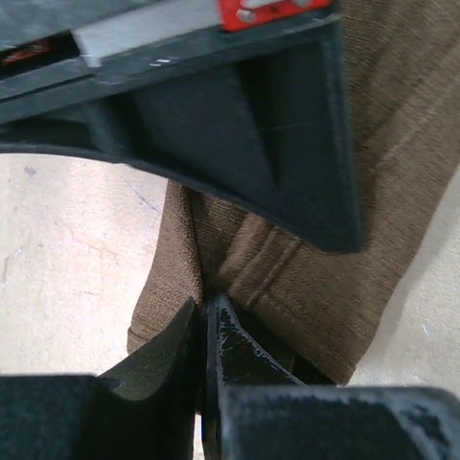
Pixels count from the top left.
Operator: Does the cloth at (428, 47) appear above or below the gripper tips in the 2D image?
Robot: Above
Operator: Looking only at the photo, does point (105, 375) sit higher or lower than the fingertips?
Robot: Lower
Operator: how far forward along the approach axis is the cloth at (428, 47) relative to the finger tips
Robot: Approx. 5.0 cm
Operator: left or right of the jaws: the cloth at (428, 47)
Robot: Right
